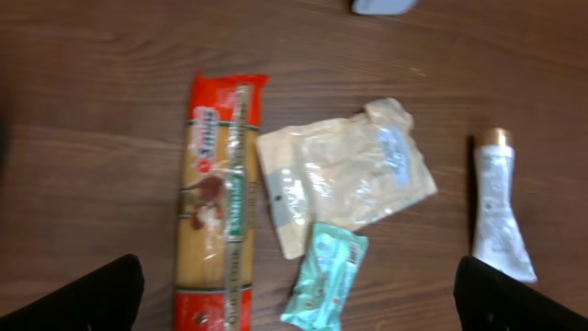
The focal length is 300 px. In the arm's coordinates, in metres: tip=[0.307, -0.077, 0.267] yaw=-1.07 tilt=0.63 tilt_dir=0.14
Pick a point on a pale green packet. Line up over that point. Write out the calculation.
Pale green packet: pixel (337, 248)
Going straight down, the gripper lands at: (236, 223)
Gap right in the image ≈ 0.120 m
Gap up in the image ≈ -0.030 m
Image right, in the arm's axes = (cos(yaw), sin(yaw)) = (cos(-1.07), sin(-1.07)) = (0.480, -0.877)
Image up, in the arm's axes = (-sin(yaw), cos(yaw)) = (0.877, 0.480)
Move = gap right * image right + gap up * image up = 0.120 * (0.480, -0.877) + (-0.030) * (0.877, 0.480) = (0.031, -0.120) m
Goal = tip + move = (0.307, -0.077) + (0.031, -0.120) = (0.338, -0.197) m
Distance to move = sqrt(0.031^2 + (-0.120)^2) = 0.124 m
Lined up before the move (within 0.02 m)? 0.124 >= 0.02, so no
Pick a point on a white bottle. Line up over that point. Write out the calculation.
White bottle: pixel (499, 249)
Going straight down, the gripper lands at: (236, 223)
Gap right in the image ≈ 0.357 m
Gap up in the image ≈ -0.037 m
Image right, in the arm's axes = (cos(yaw), sin(yaw)) = (cos(-1.07), sin(-1.07)) = (0.480, -0.877)
Image up, in the arm's axes = (-sin(yaw), cos(yaw)) = (0.877, 0.480)
Move = gap right * image right + gap up * image up = 0.357 * (0.480, -0.877) + (-0.037) * (0.877, 0.480) = (0.139, -0.331) m
Goal = tip + move = (0.307, -0.077) + (0.139, -0.331) = (0.446, -0.408) m
Distance to move = sqrt(0.139^2 + (-0.331)^2) = 0.359 m
Lined up before the move (within 0.02 m)? 0.359 >= 0.02, so no
